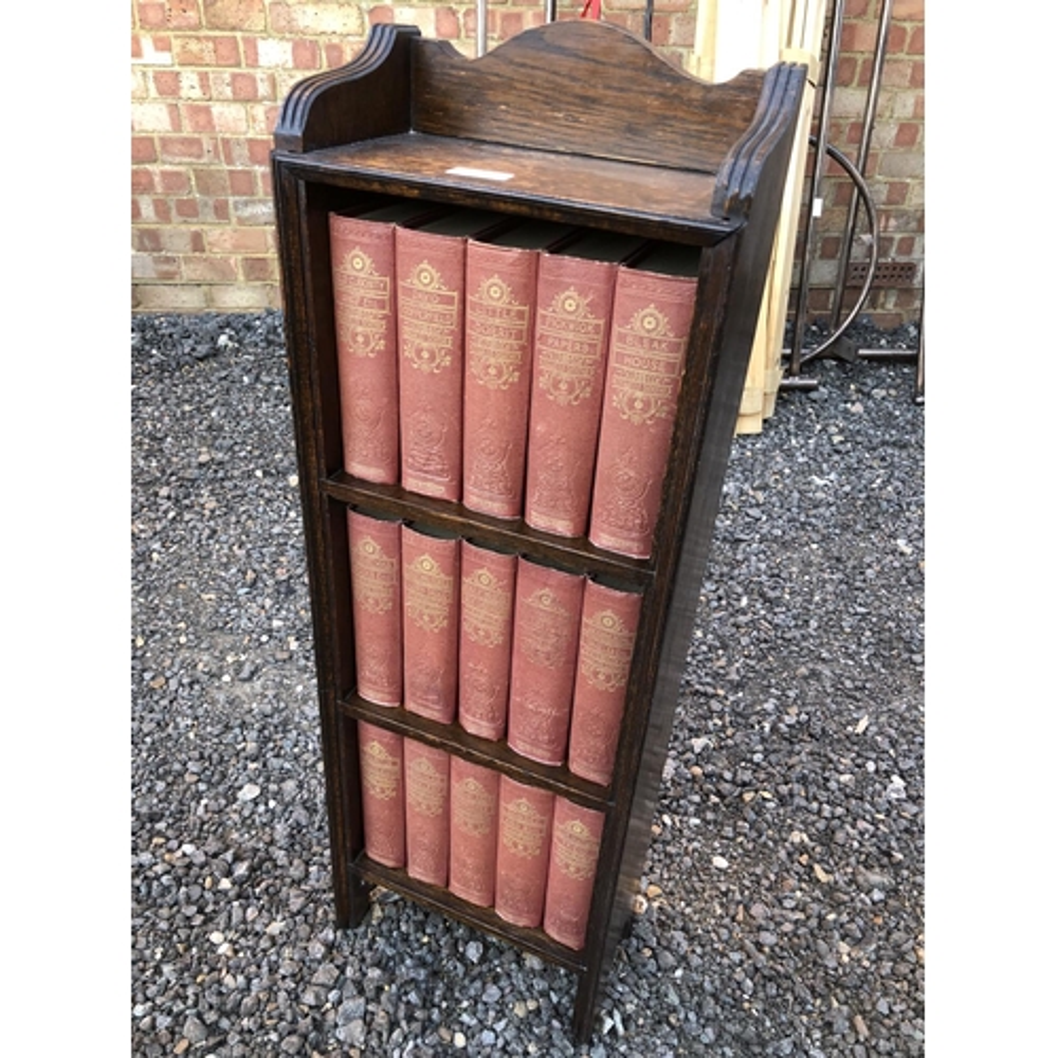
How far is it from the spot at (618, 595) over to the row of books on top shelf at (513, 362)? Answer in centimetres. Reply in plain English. Looks like 17.4 centimeters.
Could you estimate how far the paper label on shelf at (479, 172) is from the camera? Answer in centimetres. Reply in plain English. Approximately 86.6 centimeters.
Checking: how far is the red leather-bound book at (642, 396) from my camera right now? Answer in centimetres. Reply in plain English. Its depth is about 84.8 centimeters.
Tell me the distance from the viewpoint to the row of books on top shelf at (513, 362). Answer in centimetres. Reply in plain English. Close to 87.8 centimeters.
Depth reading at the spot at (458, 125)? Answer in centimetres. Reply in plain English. It's roughly 96.9 centimeters from the lens.
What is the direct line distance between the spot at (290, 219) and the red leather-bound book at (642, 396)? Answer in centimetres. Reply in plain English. It's about 24.8 centimeters.
